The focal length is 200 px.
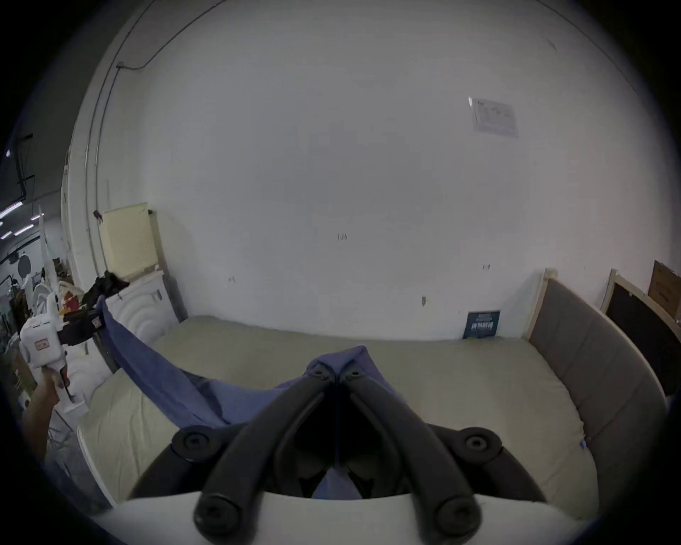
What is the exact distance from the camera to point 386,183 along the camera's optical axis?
68.4 centimetres

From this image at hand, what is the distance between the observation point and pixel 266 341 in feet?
2.942

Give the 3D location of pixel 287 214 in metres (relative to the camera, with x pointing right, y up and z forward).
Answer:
(-0.224, 0.245, 0.805)

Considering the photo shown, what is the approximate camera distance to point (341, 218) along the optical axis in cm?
76.3

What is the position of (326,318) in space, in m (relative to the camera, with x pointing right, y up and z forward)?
(-0.068, -0.212, 0.926)

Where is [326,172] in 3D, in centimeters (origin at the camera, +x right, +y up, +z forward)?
(-5.5, 38.7, 71.5)

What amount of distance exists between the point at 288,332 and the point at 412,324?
60.6 centimetres

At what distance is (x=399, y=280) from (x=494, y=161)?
62.9 centimetres

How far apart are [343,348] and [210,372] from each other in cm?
59.1

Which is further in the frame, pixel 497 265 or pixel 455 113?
pixel 497 265

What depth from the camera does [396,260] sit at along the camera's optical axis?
76.9 centimetres

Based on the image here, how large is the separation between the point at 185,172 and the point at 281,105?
694mm

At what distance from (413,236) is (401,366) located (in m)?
0.493

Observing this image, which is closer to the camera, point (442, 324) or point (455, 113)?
point (455, 113)

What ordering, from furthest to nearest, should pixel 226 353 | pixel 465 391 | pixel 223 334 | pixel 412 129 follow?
pixel 223 334 → pixel 226 353 → pixel 412 129 → pixel 465 391

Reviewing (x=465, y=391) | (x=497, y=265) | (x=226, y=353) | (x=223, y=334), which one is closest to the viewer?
(x=465, y=391)

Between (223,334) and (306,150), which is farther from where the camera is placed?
(223,334)

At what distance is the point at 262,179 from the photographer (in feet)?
2.543

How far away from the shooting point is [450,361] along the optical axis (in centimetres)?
65.9

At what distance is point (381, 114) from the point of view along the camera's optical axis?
0.594 m

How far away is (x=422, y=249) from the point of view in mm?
735

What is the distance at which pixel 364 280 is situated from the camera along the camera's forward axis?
0.827 metres

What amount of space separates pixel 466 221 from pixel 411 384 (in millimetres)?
628
